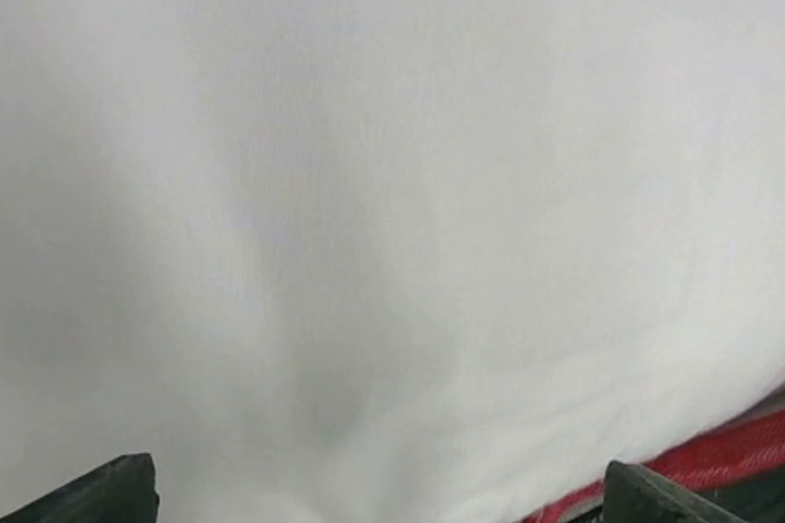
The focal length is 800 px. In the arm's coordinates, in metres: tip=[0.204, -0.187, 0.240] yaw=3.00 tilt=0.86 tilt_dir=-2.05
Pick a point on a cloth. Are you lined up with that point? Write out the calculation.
Cloth: pixel (376, 222)
Going straight down, the gripper lands at: (306, 437)
Gap right in the image ≈ 0.011 m
Gap up in the image ≈ 0.050 m
Image right, in the arm's axes = (cos(yaw), sin(yaw)) = (cos(3.00), sin(3.00)) = (-0.990, 0.141)
Image up, in the arm's axes = (-sin(yaw), cos(yaw)) = (-0.141, -0.990)
Move = gap right × image right + gap up × image up = 0.011 × (-0.990, 0.141) + 0.050 × (-0.141, -0.990) = (-0.018, -0.048) m
Target = tip + move = (0.204, -0.187) + (-0.018, -0.048) = (0.186, -0.235) m
Length of the move = √((-0.018)² + (-0.048)²) = 0.051 m
Lined up (within 0.02 m)? 0.051 ≥ 0.02, so no
